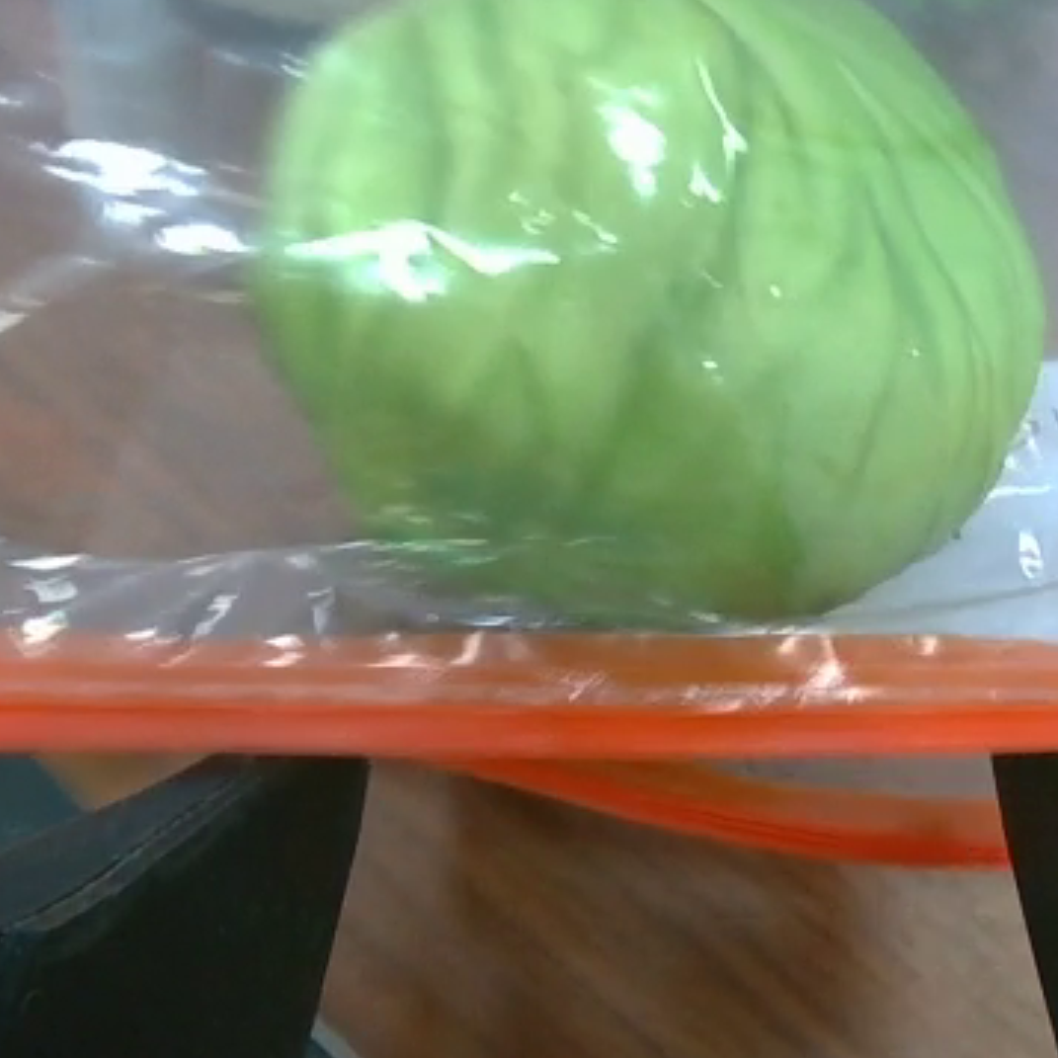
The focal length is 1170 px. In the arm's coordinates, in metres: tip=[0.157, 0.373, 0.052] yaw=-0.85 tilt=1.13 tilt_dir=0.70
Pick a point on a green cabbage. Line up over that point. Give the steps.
Green cabbage: at (665, 297)
Going straight down, the gripper lands at: (676, 721)
Error right in the picture ~ -0.003 m
Error up in the picture ~ 0.042 m
Picture right, in the arm's axes = (cos(yaw), sin(yaw)) = (cos(-0.85), sin(-0.85)) = (0.660, -0.751)
Picture up, in the arm's axes = (-sin(yaw), cos(yaw)) = (0.751, 0.660)
Move = error right * picture right + error up * picture up = -0.003 * (0.660, -0.751) + 0.042 * (0.751, 0.660) = (0.030, 0.030) m
New position = tip + move = (0.157, 0.373) + (0.030, 0.030) = (0.187, 0.403) m
Distance to move = sqrt(0.030**2 + 0.030**2) = 0.042 m
Already lined up (within 0.02 m)? 0.042 >= 0.02, so no
